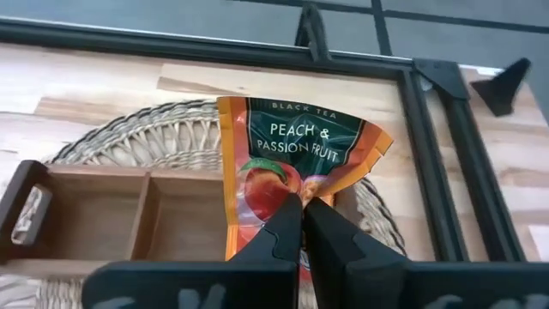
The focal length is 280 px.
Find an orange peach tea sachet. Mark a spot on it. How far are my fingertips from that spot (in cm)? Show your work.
Where the fingertips would meet: at (302, 203), depth ≈ 10.9 cm
Orange peach tea sachet: at (302, 149), depth ≈ 10.9 cm
Forward = object depth − fingertip depth = 10.9 − 10.9 = 0.0 cm
Right of the fingertips ≈ 0.0 cm
Down from the fingertips ≈ -2.1 cm
Straight-line distance = √(forward² + right² + down²) = √(0.0² + 0.0² + (-2.1)²) = 2.1 cm
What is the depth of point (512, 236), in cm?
26.1
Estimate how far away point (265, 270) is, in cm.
3.5
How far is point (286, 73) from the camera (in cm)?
35.1
